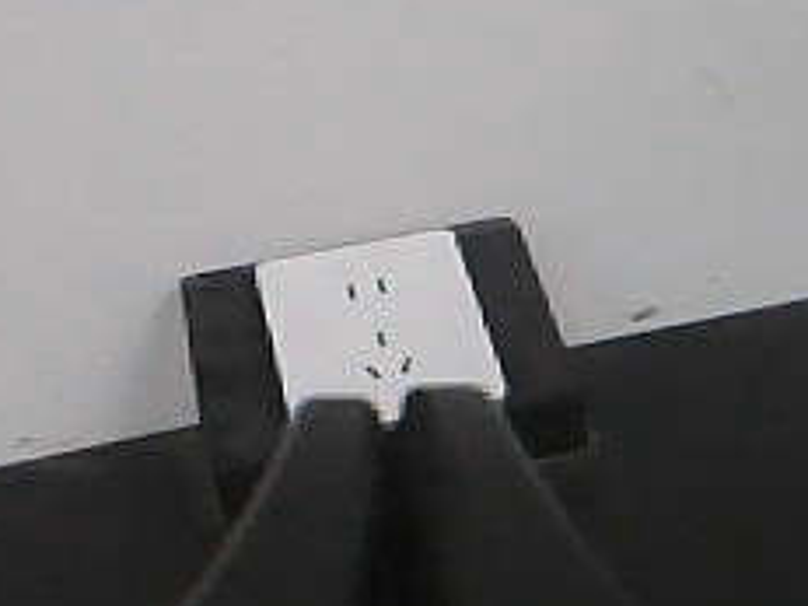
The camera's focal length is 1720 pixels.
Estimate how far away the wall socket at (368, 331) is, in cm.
69.6
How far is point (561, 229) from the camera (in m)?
0.761
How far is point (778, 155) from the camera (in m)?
0.773
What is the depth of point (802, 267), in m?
0.791
